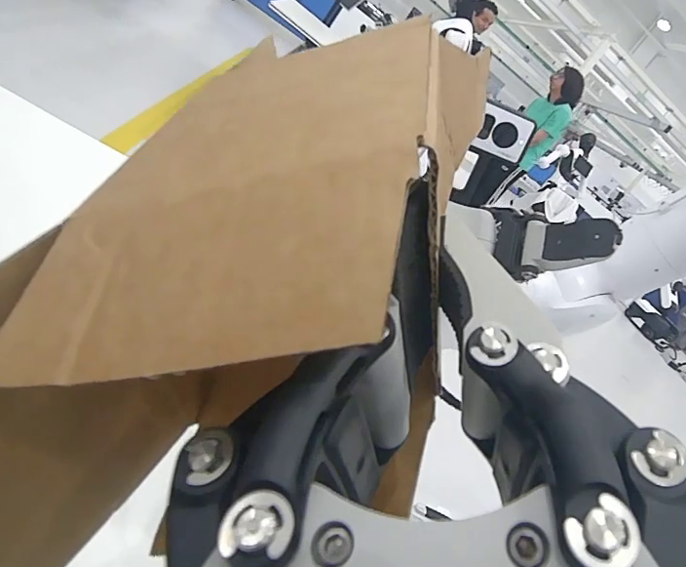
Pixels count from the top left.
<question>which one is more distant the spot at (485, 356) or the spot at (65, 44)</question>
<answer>spot at (65, 44)</answer>
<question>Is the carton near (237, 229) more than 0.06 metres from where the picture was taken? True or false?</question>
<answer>True</answer>
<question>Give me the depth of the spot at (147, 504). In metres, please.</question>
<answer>0.355</answer>
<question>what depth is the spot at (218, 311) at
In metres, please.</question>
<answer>0.083</answer>
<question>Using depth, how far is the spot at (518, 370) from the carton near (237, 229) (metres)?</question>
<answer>0.059</answer>
